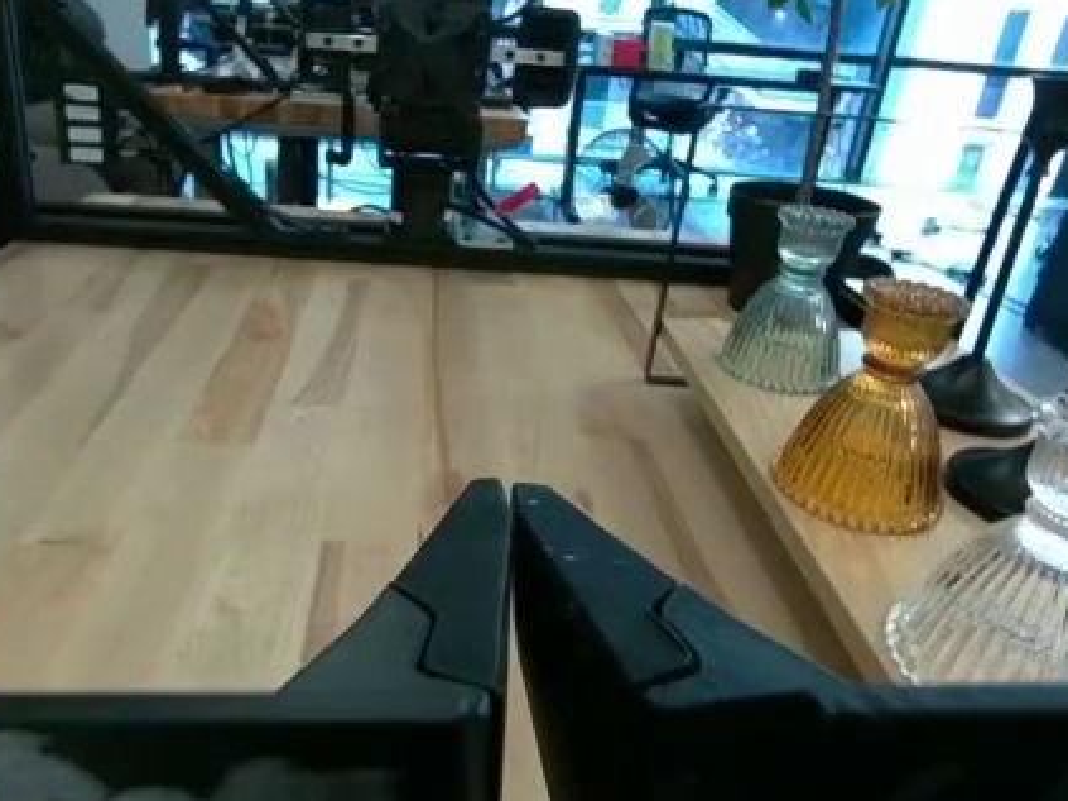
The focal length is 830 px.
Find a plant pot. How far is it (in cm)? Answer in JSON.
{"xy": [758, 198], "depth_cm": 69.0}
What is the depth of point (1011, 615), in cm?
25.9
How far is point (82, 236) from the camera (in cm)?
74.3
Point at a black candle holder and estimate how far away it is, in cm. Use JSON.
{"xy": [983, 410], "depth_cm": 43.2}
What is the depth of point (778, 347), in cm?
46.3
